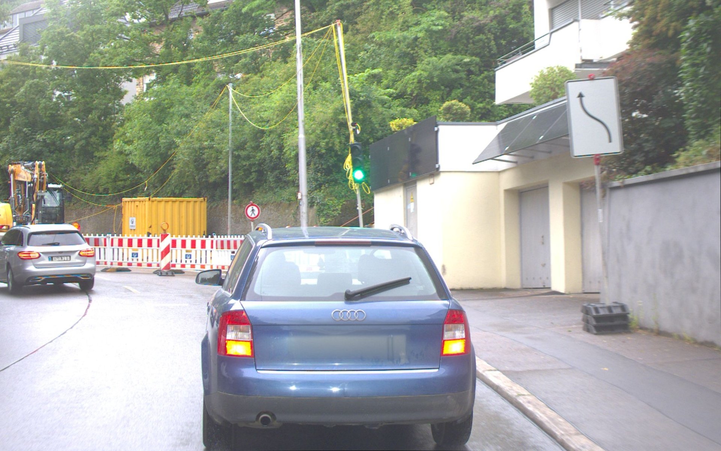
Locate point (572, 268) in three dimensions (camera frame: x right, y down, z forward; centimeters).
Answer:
(390, 86, 2340)

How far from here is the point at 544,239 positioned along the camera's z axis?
25624mm

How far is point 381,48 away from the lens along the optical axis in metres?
40.2

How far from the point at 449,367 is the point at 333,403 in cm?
70

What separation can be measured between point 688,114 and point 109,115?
42172 mm

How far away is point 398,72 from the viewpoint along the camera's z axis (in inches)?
1549

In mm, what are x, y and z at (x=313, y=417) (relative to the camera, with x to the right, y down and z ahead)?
(-243, 1073, 7080)

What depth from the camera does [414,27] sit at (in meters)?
41.2

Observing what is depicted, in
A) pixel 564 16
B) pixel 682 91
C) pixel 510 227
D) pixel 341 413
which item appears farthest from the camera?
pixel 564 16

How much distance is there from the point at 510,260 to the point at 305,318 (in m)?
19.5

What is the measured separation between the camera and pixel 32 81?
197ft

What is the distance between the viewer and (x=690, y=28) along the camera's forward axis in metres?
15.6

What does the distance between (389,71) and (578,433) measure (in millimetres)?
28685

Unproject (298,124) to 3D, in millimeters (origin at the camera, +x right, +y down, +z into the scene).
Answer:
(-1813, -2892, 38927)

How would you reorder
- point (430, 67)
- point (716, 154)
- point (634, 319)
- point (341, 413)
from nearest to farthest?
point (341, 413)
point (716, 154)
point (634, 319)
point (430, 67)

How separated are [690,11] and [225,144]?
2987 centimetres

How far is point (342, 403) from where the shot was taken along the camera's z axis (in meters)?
7.05

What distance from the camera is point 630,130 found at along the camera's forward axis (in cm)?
1488

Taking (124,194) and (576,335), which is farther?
(124,194)

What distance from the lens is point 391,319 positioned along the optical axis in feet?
23.7

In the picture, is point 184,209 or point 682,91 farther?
point 184,209

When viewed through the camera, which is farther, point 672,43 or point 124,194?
point 124,194

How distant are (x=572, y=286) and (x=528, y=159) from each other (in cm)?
317
